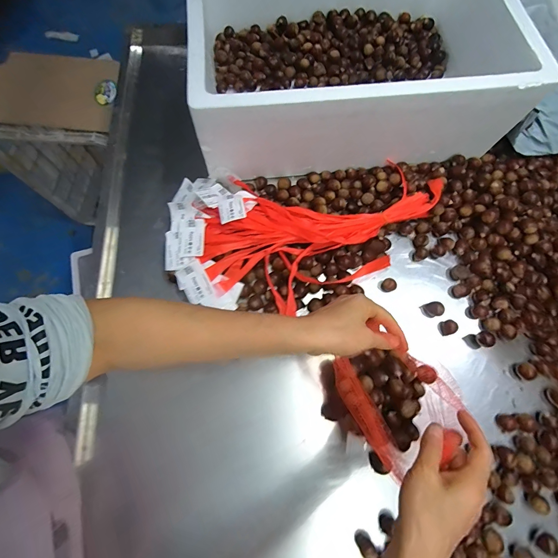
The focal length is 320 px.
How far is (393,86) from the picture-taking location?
1.302 feet

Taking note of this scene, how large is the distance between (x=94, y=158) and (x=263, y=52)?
1.07 metres

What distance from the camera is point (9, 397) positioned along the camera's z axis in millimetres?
224

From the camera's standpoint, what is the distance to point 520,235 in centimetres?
51.4

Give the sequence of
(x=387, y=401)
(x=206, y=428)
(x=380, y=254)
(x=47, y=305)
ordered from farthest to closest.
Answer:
(x=380, y=254)
(x=206, y=428)
(x=387, y=401)
(x=47, y=305)

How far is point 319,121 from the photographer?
0.43 meters

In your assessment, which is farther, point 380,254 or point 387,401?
point 380,254

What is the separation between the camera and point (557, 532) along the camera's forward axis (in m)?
0.46

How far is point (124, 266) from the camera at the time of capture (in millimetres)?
523

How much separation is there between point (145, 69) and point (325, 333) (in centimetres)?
68.3

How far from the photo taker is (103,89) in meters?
0.85

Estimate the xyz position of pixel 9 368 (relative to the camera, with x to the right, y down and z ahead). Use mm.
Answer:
(-185, 60, 220)

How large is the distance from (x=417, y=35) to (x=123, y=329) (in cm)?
74.1

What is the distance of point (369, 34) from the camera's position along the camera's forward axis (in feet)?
1.92

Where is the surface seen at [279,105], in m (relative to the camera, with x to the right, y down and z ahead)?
(0.001, -0.223, 0.385)

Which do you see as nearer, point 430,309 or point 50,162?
point 430,309

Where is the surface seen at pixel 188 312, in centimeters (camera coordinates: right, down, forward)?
(-9.0, 3.1, 31.8)

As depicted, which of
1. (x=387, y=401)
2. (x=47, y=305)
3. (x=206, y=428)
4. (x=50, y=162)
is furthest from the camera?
(x=50, y=162)

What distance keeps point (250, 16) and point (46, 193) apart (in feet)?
3.28

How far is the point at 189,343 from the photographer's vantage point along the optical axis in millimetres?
317

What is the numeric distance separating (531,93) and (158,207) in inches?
23.10

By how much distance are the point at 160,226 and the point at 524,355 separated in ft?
1.99
